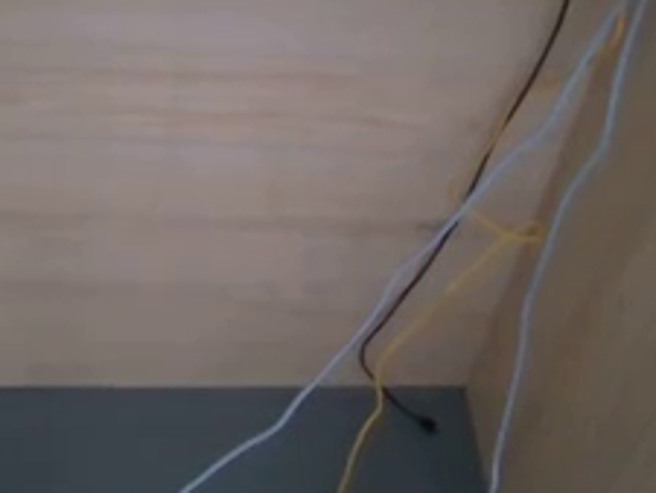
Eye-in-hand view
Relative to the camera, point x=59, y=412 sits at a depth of 1.23m.
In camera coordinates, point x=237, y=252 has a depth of 1.10m.
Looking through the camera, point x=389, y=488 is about 1.22m away.
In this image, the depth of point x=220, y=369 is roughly 1.26m.
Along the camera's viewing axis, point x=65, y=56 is 0.88m out.
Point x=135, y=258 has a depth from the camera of 1.09m.
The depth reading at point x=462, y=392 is 1.33m.
